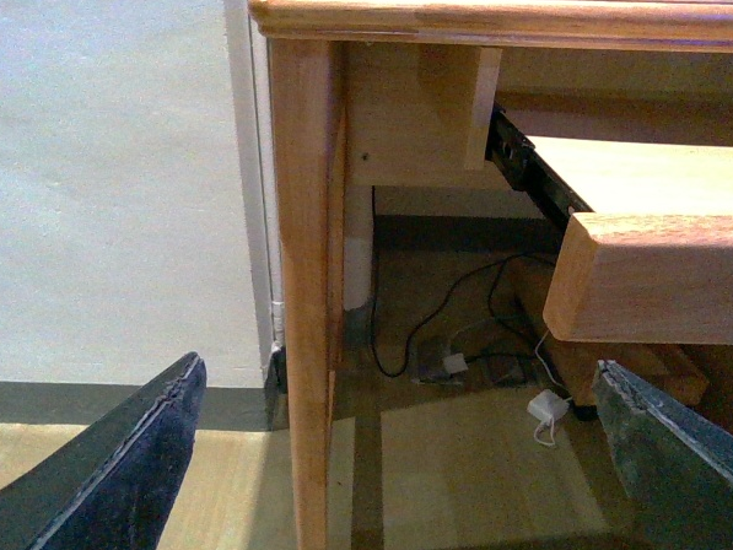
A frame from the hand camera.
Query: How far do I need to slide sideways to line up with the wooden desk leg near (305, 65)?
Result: 4.0 centimeters to the left.
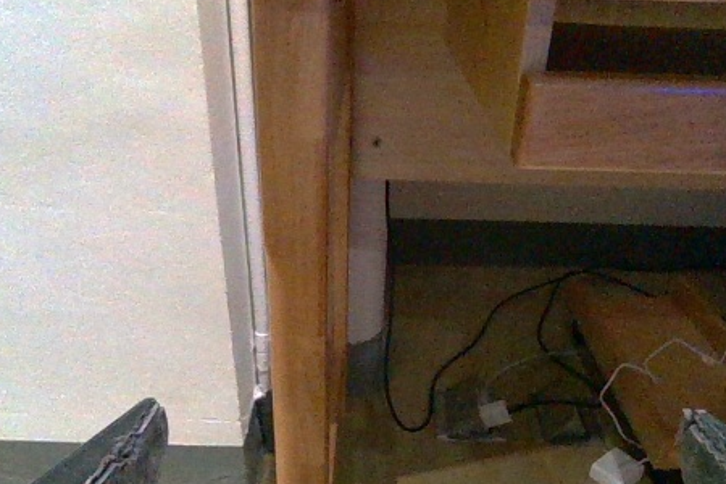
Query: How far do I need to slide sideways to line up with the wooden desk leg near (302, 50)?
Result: 3.9 centimeters to the left.
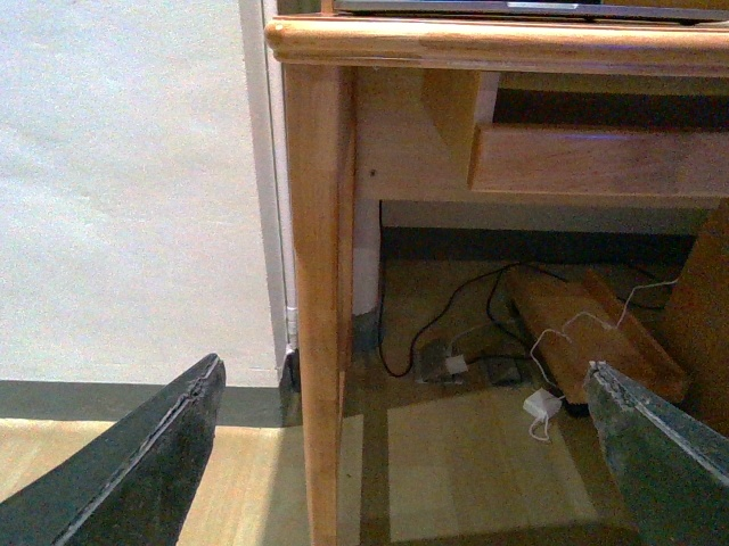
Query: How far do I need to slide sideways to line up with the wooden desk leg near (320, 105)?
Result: 3.9 centimeters to the left.
